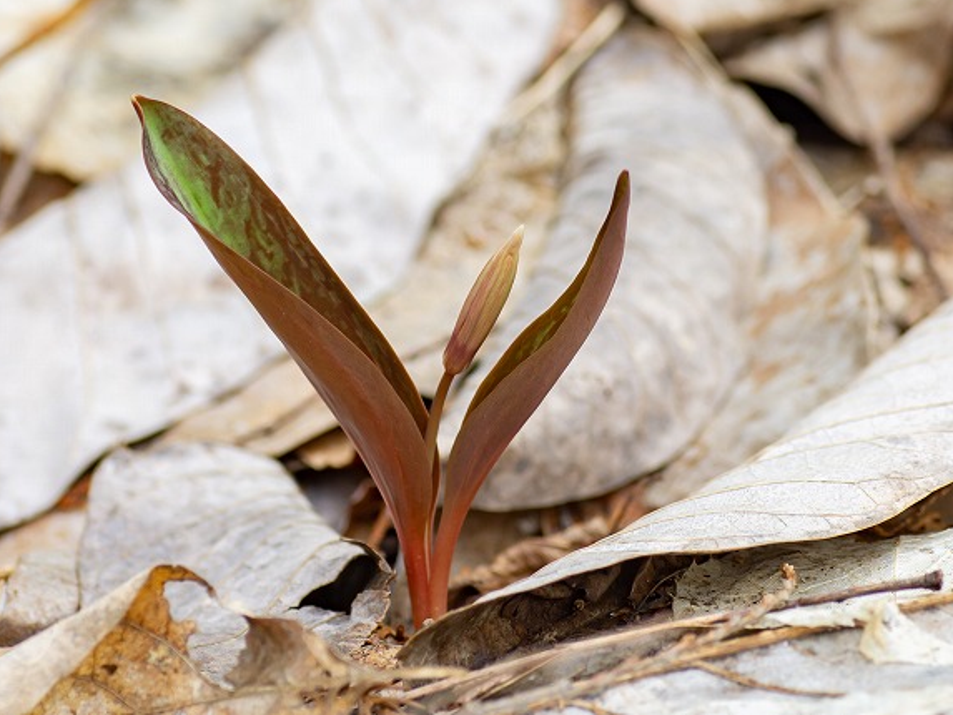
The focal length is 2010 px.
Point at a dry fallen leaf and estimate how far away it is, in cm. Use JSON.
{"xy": [915, 416], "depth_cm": 35.5}
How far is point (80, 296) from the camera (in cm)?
43.5
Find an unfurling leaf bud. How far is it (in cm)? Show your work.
Pixel: (483, 305)
Opposite edges: (449, 373), (523, 226)
Span in pixels = sqrt((523 - 449)^2 + (373 - 226)^2) = 165 px
True span: about 2.5 cm
Depth = focal length * true span / span in pixels = 2010 * 2.5 / 165 = 30.5 cm
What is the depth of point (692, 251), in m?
0.45
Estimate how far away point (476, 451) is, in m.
0.34
